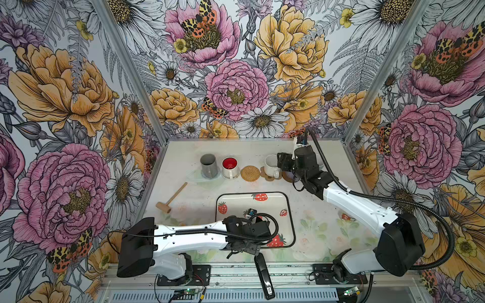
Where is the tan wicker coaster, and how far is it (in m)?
(250, 173), 1.071 m
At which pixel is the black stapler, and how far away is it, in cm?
(267, 285), 69.5 cm
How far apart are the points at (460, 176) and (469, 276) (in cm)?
30.5
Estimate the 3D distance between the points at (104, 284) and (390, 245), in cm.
97.0
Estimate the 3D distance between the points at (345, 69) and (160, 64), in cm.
90.7
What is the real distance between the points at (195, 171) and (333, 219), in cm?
75.4
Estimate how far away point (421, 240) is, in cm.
44.8
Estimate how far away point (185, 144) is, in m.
1.245
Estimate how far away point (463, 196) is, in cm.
60.2
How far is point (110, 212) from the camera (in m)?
0.786
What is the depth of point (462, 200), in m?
0.609
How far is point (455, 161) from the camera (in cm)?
62.7
